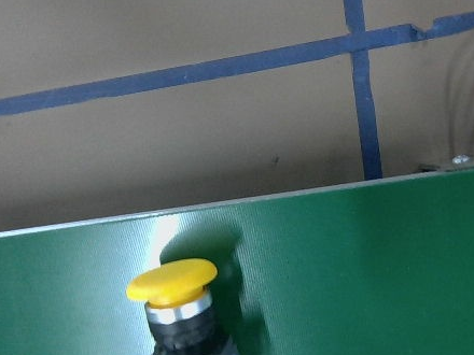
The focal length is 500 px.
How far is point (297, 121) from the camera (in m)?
0.288
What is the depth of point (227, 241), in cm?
23.2
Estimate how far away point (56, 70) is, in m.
0.297
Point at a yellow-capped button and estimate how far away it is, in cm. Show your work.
Location: (172, 285)
Edges: (130, 298), (217, 269)
Apparent size = √((217 − 130)² + (298 − 269)²) = 92 px
Real size ≈ 3.9 cm
Distance = focal length × real size / apparent size = 500 × 3.9 / 92 = 21.2 cm
